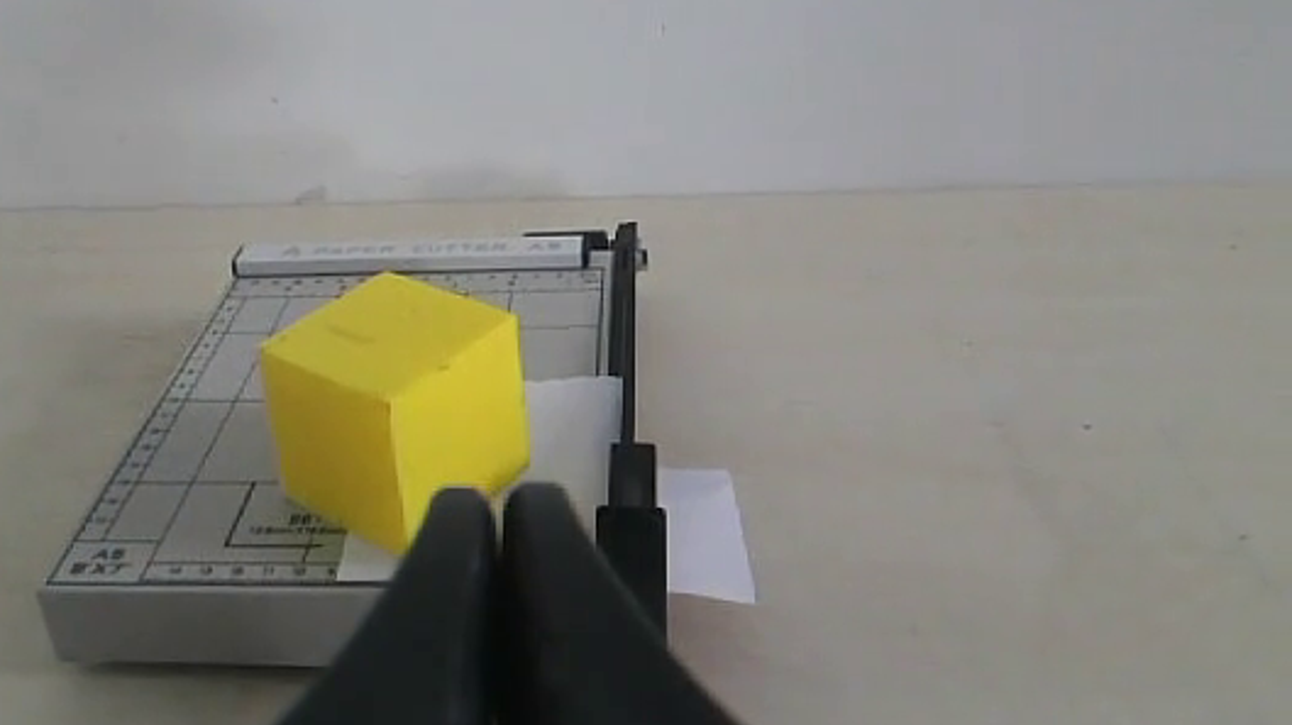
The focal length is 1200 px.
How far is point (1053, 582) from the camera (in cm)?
40.1
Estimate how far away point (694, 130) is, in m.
0.673
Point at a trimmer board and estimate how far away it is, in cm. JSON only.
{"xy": [194, 562], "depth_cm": 38.8}
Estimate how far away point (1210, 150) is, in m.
0.641
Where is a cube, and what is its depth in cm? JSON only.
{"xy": [394, 386], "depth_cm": 35.8}
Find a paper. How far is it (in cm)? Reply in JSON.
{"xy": [572, 411], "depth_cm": 44.1}
